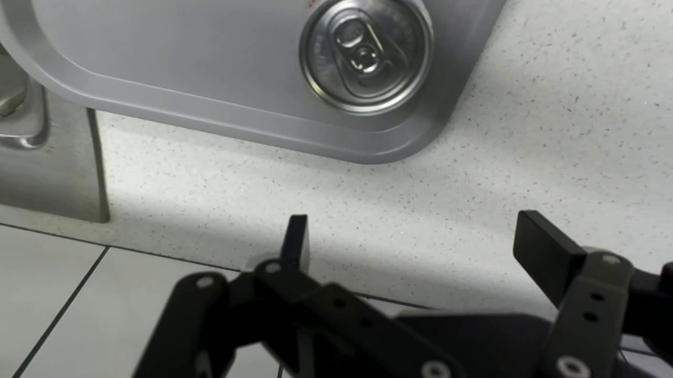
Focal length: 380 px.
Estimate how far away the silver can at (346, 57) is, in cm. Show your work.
True size ≈ 8.9 cm
Opposite edges: (299, 57), (431, 57)
Apparent size = 431 - 299 = 132 px
Depth = focal length · true size / apparent size = 380 · 8.9 / 132 = 25.6 cm
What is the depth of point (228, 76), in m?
0.274
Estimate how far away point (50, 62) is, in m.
0.266
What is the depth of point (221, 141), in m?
0.315
